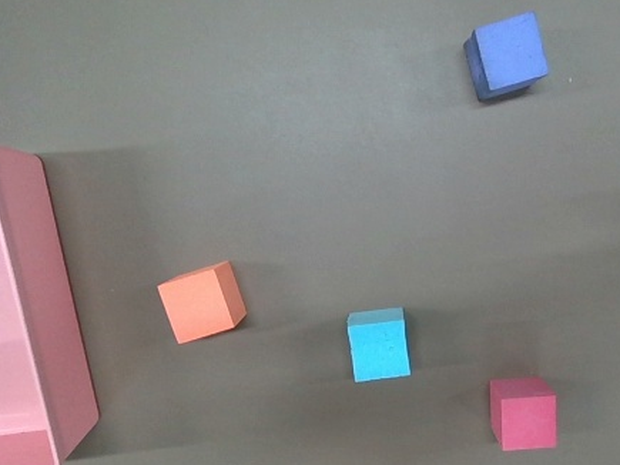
Operator: How wide must the gripper open to fit around the orange block at <203, 301>? (in centimetres)
Robot: 7.7 cm.
Operator: Would a ruler show the red block at <522, 404> as wider than 5 cm?
Robot: Yep.
Operator: How far from the camera would you say the orange block at <203, 301> is? (in centimetres)
Robot: 54.5 cm.
